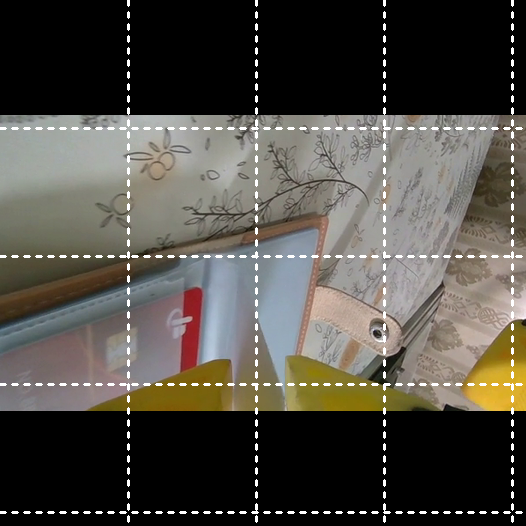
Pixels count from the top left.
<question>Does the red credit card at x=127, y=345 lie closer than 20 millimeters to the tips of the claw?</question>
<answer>Nope.</answer>
